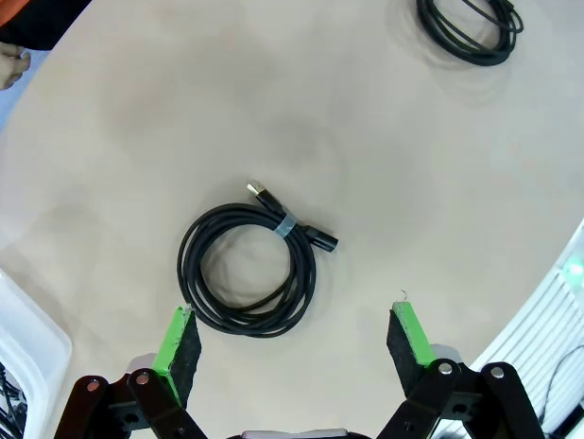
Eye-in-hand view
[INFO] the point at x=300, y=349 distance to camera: 33.1 cm.
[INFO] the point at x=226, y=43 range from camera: 29.0 cm.
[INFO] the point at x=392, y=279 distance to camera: 32.3 cm.
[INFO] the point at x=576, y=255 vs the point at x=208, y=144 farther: The point at x=576, y=255.
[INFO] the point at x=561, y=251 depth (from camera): 32.7 cm.
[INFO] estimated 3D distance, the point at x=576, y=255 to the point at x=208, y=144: 65.0 cm.
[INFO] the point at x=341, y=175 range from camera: 30.9 cm.
